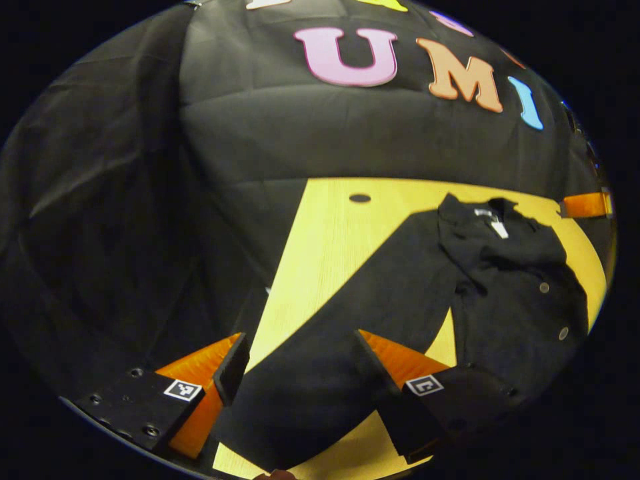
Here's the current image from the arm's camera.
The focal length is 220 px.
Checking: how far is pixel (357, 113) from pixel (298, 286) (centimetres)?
Approximately 54.3 centimetres.
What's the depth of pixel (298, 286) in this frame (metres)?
Approximately 0.267 metres.
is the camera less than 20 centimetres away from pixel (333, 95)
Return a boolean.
False
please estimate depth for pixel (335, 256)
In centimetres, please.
Approximately 31.2 centimetres.
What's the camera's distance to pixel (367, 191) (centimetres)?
Approximately 49.6 centimetres.
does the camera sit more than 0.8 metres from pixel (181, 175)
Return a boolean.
False
